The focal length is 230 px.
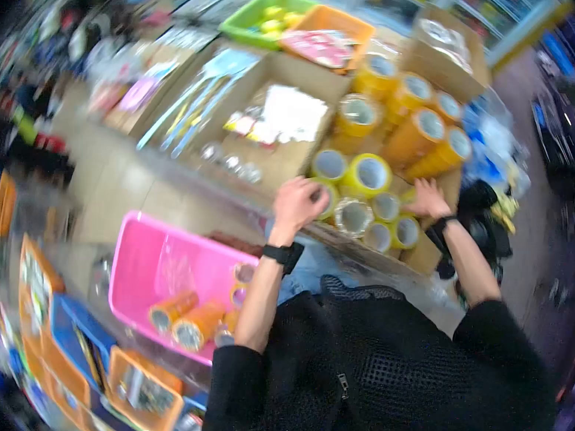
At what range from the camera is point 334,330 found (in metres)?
0.33

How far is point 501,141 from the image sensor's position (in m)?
0.39

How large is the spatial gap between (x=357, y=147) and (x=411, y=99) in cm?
22.3

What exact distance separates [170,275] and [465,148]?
113.8 cm

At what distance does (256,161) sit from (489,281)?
2.104 ft

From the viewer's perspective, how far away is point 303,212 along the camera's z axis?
1.352ft

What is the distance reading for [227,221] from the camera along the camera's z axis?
49.92 inches

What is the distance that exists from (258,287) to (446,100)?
60.7cm

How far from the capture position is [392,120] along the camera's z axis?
52.7cm

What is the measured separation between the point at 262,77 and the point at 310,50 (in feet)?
0.59

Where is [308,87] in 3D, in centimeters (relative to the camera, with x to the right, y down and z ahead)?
(6.4, -40.6, 64.4)

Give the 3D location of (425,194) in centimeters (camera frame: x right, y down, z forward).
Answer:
(30.7, -4.7, 44.3)

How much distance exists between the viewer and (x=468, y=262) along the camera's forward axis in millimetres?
289

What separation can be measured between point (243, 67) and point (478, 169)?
78.1 cm

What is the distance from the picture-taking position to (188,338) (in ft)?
1.83

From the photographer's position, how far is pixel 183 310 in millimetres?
693

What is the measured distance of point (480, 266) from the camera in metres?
0.27

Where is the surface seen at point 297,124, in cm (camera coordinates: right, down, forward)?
(2.9, -28.1, 67.0)
